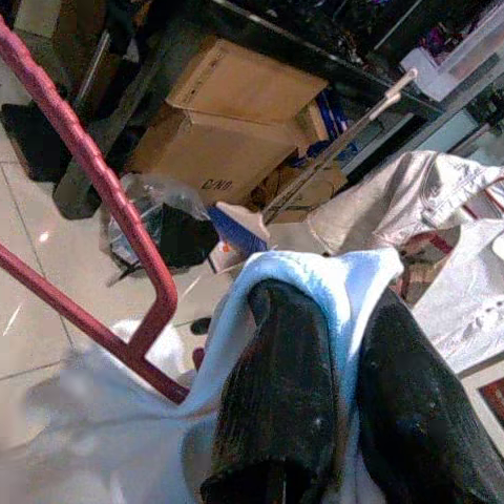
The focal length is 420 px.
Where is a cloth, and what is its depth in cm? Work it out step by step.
Position in the image: (413, 196)
Endpoints: (314, 233), (491, 165)
Size in pixels = sqrt((491 - 314)^2 + (233 - 165)^2) = 190 px
Real size ≈ 37.7 cm
Distance = focal length * real size / size in pixels = 420 * 37.7 / 190 = 83.3 cm
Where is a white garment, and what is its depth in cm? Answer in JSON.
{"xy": [474, 312], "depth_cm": 81.0}
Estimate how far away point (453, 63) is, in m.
1.386
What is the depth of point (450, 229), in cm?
72.4
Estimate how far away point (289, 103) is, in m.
1.186
